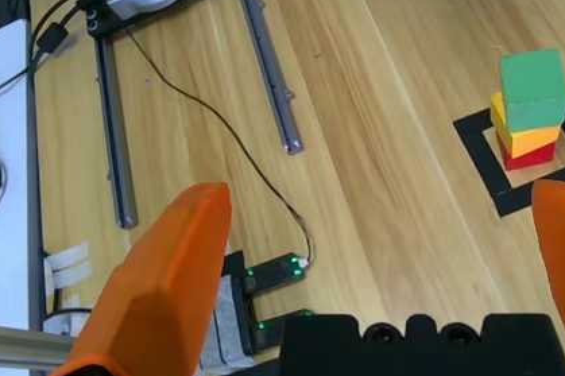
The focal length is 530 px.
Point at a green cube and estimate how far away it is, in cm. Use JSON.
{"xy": [533, 74], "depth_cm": 35.8}
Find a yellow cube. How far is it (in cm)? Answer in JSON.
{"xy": [525, 142], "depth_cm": 39.7}
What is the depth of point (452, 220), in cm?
45.6
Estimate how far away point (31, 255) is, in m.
0.562
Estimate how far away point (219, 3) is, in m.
0.631
